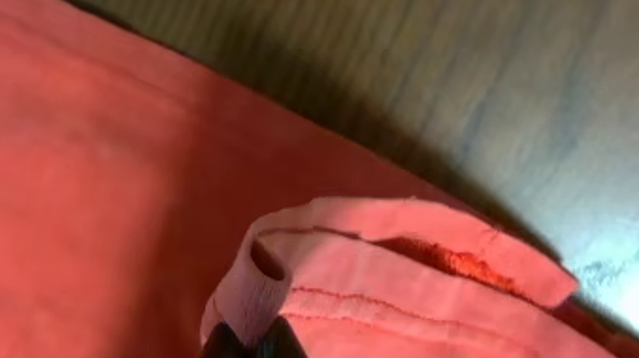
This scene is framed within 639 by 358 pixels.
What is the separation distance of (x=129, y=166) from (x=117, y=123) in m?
0.015

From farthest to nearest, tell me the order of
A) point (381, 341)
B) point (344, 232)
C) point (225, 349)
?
point (381, 341) → point (344, 232) → point (225, 349)

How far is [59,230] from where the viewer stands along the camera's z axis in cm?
20.2

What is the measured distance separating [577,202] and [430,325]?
2.15 inches

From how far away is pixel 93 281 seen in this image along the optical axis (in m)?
0.206

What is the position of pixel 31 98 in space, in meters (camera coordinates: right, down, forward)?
(-0.095, -0.026, 0.190)

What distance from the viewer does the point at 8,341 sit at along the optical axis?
0.217m

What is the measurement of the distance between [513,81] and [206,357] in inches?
5.03

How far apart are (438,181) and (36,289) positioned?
142 mm

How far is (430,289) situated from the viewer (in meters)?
0.181

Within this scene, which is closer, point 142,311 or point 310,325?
point 310,325

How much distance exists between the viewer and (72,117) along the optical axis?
0.624ft

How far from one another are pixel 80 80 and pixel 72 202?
0.042 meters

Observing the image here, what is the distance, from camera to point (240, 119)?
0.185 m

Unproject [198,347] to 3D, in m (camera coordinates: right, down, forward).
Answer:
(-0.042, 0.058, 0.209)

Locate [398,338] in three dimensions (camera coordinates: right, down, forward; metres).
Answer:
(0.023, 0.047, 0.188)

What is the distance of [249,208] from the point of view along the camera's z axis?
193 mm

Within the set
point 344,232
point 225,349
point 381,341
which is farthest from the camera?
point 381,341

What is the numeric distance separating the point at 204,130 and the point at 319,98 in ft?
0.122

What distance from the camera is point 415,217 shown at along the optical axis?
17.1cm

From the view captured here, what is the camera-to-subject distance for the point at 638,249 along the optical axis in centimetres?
18.6

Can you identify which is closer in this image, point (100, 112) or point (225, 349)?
point (225, 349)
